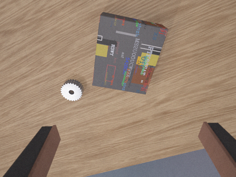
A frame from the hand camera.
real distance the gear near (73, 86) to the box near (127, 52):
12cm
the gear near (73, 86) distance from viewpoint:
27cm
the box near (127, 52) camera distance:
21cm
